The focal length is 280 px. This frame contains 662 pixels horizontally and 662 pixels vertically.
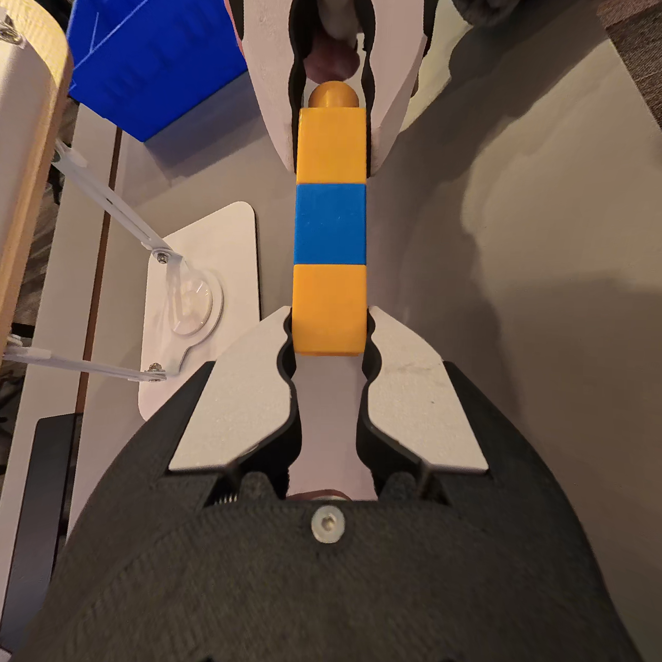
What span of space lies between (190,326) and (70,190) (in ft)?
1.58

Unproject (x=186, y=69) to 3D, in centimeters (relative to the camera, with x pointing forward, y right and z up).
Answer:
(35.0, -18.2, 32.9)

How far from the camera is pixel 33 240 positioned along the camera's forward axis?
263.3 centimetres

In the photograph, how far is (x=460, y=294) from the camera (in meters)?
0.20

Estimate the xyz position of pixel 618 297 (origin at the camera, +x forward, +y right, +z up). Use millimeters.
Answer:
(161, 167, 19)

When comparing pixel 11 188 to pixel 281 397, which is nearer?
pixel 281 397

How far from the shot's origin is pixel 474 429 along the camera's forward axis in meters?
0.07

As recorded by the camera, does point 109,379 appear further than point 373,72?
Yes

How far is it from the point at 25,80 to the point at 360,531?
0.892ft

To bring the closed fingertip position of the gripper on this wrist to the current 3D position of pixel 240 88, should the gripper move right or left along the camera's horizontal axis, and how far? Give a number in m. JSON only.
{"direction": "left", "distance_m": 0.118}

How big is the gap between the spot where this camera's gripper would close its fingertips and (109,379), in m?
0.35

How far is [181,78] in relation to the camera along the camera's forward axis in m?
0.36

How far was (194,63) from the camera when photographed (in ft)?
1.13

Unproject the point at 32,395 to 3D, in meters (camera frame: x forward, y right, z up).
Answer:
(0.414, -0.445, -0.096)

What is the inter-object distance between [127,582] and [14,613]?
1.724 feet

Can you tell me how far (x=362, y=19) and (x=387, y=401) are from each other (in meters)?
0.17

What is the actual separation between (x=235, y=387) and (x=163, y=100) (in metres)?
0.49

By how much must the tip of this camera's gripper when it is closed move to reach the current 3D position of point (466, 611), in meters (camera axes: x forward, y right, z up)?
(-0.103, 0.020, -0.051)

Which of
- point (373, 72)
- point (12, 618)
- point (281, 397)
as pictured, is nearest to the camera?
point (281, 397)

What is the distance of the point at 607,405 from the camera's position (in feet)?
0.50

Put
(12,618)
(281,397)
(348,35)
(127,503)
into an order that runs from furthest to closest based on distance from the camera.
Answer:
(12,618) → (348,35) → (281,397) → (127,503)

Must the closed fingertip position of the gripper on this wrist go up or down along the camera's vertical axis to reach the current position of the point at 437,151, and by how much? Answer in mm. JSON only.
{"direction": "up", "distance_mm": 137}

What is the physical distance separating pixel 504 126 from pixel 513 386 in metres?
0.19

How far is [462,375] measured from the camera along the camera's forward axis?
0.283ft

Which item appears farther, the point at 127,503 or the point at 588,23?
the point at 588,23

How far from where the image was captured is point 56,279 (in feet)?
1.51

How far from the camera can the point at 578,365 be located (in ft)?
0.53
